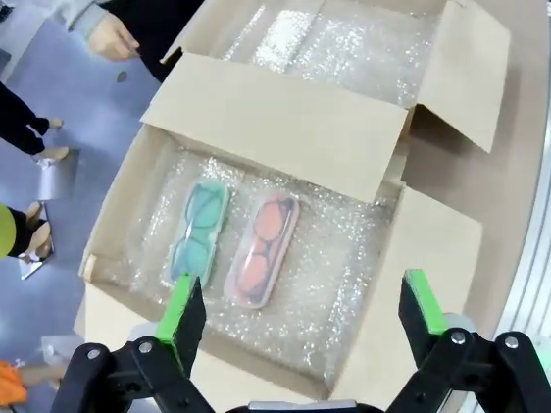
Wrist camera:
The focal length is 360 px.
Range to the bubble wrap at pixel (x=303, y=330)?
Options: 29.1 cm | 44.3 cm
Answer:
44.3 cm
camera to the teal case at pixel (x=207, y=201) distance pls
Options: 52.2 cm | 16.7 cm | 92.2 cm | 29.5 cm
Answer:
52.2 cm
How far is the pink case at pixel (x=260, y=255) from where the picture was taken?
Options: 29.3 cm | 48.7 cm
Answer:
48.7 cm
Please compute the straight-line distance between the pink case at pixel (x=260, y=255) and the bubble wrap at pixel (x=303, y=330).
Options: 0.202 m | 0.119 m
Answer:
0.119 m
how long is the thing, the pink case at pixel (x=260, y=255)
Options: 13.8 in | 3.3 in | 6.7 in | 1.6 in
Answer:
6.7 in
